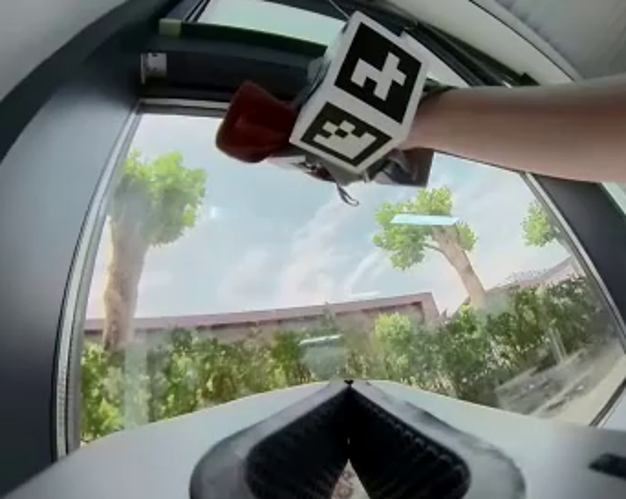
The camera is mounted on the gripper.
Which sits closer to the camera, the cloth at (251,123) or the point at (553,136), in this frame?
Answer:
the point at (553,136)
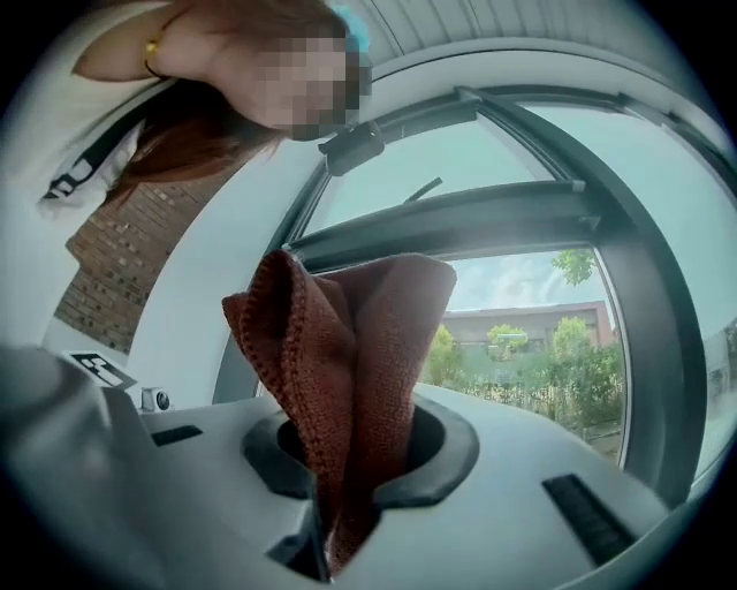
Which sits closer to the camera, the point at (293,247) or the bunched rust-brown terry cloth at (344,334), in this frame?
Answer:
the bunched rust-brown terry cloth at (344,334)
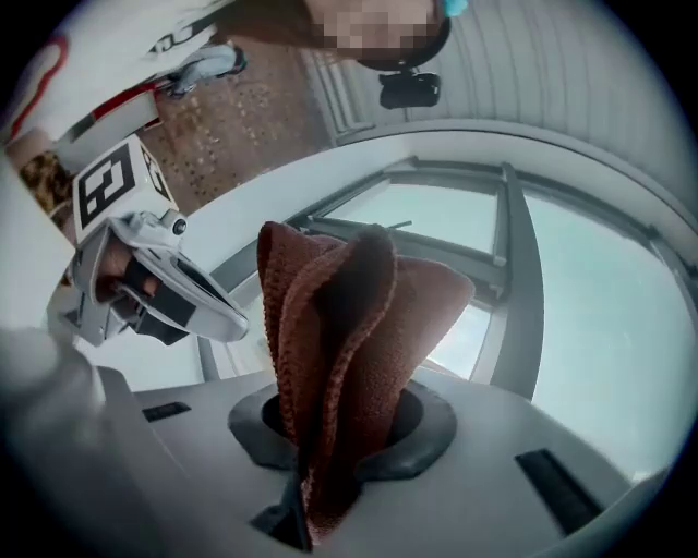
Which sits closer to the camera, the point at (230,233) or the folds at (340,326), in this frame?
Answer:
the folds at (340,326)
